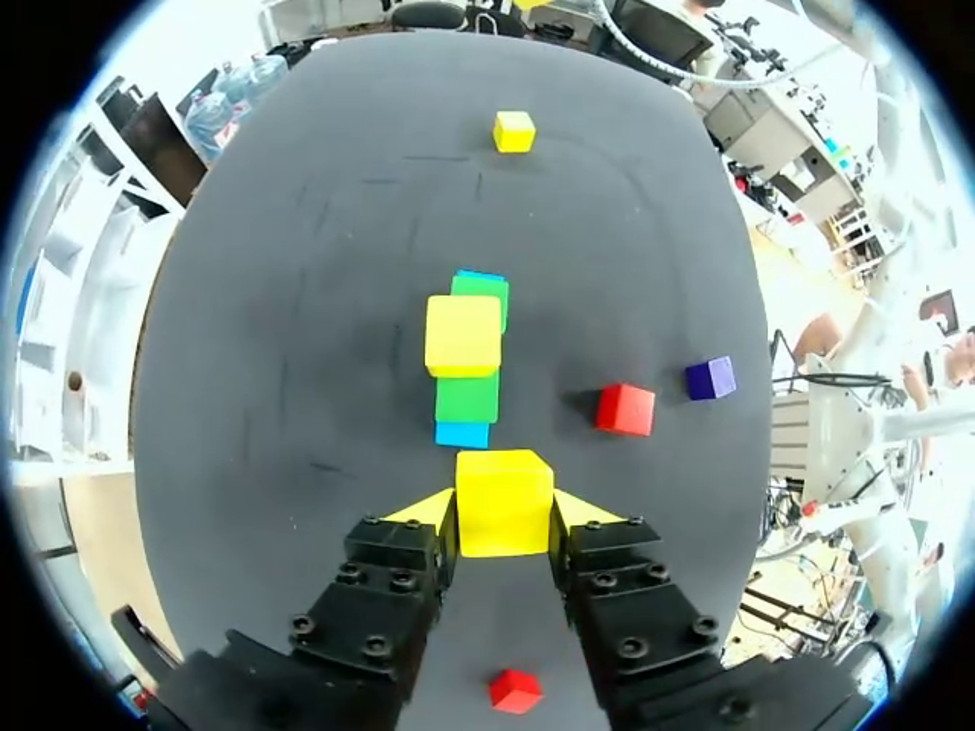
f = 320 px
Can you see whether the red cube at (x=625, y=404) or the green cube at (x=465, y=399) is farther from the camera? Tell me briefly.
The red cube is the more distant one.
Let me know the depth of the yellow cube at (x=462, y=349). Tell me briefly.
Somewhere near 0.129 m.
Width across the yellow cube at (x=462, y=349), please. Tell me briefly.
Just about 0.031 m.
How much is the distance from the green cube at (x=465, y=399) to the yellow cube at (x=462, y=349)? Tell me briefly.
Around 0.034 m.
